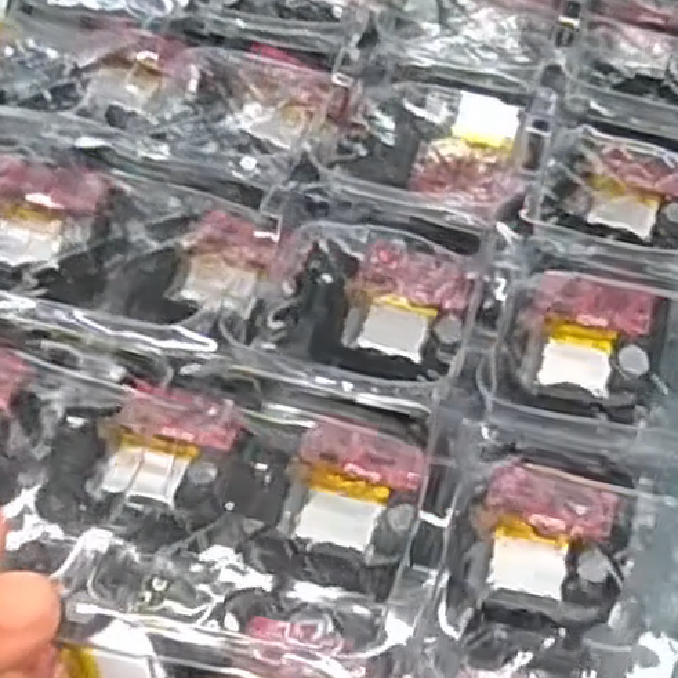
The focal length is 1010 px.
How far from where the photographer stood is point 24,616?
0.143 metres

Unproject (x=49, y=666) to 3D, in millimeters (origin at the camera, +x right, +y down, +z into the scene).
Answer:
(-63, 72, 223)

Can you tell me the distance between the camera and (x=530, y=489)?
233 mm

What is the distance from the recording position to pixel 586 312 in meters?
0.260

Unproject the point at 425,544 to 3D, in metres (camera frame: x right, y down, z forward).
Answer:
(0.020, 0.048, 0.231)

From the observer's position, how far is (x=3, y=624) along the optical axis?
0.458 feet

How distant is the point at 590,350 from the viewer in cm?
25.6

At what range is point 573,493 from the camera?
9.02 inches

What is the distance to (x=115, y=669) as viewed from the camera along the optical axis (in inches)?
8.87

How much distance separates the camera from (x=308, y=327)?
265mm

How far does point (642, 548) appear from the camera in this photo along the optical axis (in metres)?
0.218

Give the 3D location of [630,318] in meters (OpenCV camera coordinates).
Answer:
(0.075, -0.005, 0.257)
